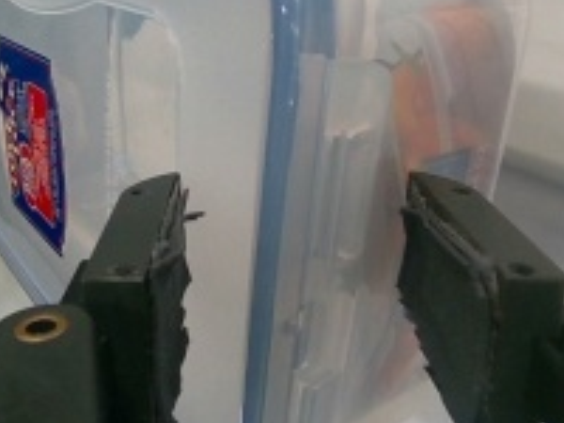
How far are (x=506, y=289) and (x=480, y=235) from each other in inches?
0.44

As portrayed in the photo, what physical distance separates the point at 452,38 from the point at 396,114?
0.75 inches

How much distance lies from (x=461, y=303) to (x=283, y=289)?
0.025 m

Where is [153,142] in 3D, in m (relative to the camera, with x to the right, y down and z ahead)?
(-0.028, -0.015, 0.133)

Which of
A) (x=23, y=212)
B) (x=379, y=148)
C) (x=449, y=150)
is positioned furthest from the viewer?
(x=23, y=212)

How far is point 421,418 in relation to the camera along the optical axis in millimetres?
240

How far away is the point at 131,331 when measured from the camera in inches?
2.73

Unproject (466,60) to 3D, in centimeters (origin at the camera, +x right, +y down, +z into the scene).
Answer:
(3.2, -2.7, 11.0)

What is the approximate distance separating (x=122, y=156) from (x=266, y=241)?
0.260 ft

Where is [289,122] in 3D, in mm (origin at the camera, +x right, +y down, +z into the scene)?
(1, -12, 83)

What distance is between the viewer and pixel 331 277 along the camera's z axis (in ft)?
0.315

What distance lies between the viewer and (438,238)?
8.8cm

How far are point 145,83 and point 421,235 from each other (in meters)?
0.070

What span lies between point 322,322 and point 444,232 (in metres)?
0.024

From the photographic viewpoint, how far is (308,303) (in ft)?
0.311

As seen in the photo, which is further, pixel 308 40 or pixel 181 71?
pixel 181 71

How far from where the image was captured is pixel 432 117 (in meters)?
0.105

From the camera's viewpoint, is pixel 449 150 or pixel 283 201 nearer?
pixel 283 201

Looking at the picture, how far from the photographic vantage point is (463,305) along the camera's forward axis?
3.18 inches

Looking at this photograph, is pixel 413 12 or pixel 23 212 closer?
pixel 413 12

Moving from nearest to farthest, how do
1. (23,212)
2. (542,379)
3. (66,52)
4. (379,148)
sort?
(542,379), (379,148), (66,52), (23,212)

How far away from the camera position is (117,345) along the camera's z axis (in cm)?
6.9

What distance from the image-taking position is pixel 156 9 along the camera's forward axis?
114 mm
